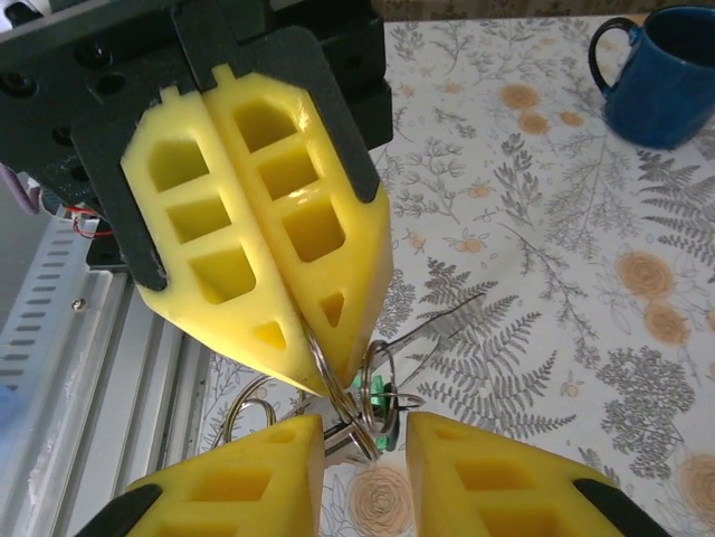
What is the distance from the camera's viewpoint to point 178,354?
0.31 metres

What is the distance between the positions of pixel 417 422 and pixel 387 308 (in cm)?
23.4

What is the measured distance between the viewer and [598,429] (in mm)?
270

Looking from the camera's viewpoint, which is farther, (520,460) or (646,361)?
(646,361)

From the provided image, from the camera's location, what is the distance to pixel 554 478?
6.4 centimetres

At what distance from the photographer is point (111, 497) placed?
0.26 m

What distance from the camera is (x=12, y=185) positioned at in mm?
281

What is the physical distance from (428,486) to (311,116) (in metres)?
0.07

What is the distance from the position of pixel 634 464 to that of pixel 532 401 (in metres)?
0.07

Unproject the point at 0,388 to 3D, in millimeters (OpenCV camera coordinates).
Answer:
(-226, 76, 271)

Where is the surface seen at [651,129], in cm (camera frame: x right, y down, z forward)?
(25.5, -12.1, 37.7)

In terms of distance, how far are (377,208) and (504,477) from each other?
2.07 inches

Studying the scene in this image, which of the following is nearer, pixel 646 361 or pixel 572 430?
pixel 572 430

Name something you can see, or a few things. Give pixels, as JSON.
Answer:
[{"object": "green key", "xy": [377, 394]}]

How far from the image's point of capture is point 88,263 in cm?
33.2

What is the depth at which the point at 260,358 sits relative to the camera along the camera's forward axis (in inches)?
3.21

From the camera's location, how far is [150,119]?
0.09m

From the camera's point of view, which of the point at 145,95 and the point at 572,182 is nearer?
the point at 145,95
